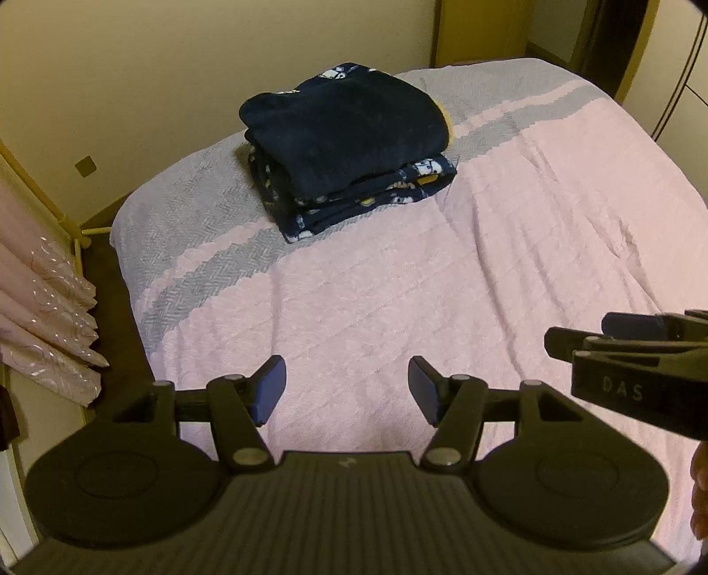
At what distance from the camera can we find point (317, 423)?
0.368 metres

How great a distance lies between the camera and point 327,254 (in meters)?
0.477

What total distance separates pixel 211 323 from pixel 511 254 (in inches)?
18.20

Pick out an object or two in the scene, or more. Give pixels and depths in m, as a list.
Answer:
- pink bedspread (398, 288): 0.462 m
- bed (146, 212): 0.515 m

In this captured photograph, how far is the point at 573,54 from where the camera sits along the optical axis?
1729mm

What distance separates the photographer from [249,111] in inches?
18.18

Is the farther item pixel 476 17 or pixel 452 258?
pixel 476 17

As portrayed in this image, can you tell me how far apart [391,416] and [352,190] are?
31.5cm

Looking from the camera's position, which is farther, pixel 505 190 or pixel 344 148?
pixel 505 190

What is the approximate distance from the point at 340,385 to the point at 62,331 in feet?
3.025

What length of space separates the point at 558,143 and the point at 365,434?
71.5 centimetres

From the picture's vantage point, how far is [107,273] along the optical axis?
3.704 feet

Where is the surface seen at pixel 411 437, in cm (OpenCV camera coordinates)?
(7.6, 17.8, 35.9)

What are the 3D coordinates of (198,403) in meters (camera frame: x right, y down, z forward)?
(-0.045, 0.036, 0.089)

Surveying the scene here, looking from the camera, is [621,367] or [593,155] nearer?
[621,367]

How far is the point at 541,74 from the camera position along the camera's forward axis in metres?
0.716

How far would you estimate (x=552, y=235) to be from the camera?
19.78 inches

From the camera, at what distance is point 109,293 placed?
1.082 m
